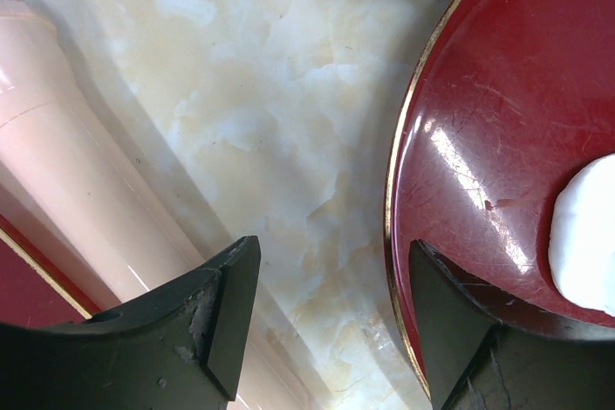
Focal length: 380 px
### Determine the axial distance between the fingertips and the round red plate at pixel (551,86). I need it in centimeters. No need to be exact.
Approximately 8cm

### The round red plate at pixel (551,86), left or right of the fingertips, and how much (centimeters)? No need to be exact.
11cm right

